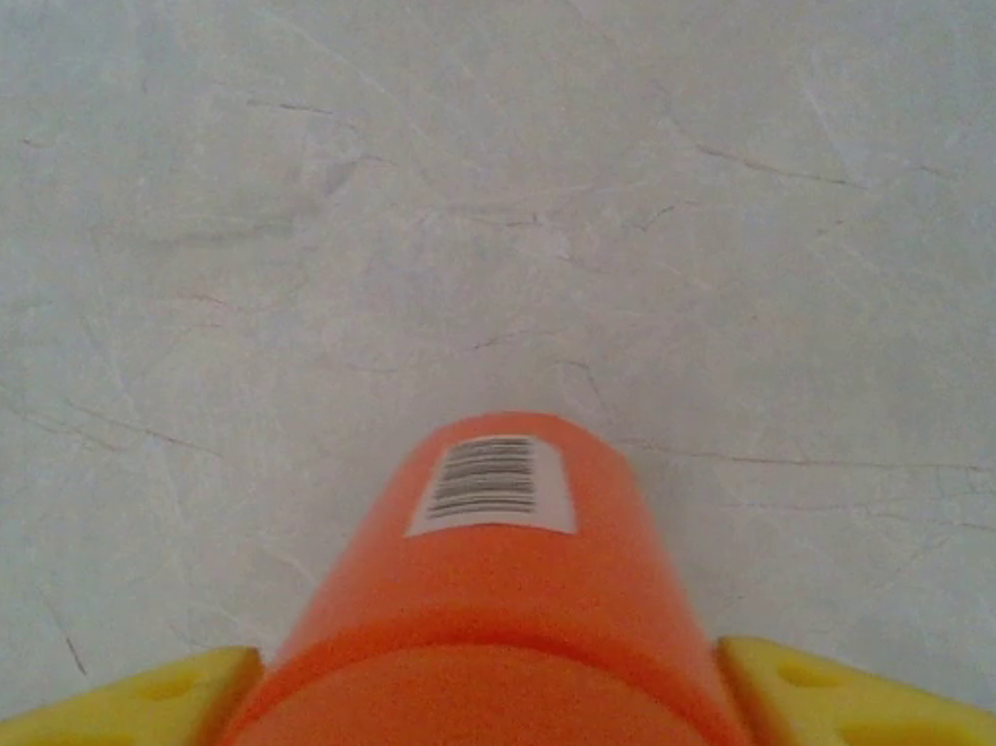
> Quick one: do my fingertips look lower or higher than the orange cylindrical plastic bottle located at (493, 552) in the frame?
lower
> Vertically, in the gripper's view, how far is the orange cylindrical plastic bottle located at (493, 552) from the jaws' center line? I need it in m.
0.026 meters up
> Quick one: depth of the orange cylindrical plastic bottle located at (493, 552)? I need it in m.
~0.075 meters
